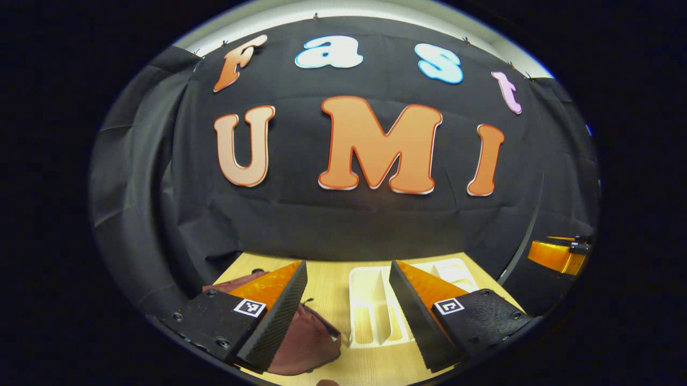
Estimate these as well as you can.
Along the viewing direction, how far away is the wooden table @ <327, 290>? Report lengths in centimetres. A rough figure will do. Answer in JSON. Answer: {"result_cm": 57}
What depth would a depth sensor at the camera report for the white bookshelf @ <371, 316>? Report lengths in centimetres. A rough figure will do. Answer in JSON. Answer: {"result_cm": 42}
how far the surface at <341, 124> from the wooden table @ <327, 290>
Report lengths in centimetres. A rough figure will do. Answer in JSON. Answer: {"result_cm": 67}
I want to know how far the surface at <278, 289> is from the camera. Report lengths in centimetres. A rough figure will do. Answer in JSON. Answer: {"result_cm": 10}
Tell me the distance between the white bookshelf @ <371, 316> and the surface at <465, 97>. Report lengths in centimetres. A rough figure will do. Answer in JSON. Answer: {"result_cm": 88}
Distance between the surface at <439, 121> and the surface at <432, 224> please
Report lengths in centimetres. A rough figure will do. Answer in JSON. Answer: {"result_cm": 42}
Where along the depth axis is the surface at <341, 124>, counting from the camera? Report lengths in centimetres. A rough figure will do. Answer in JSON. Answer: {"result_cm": 47}
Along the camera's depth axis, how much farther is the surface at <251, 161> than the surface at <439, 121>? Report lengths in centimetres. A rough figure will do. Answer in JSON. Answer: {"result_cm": 9}
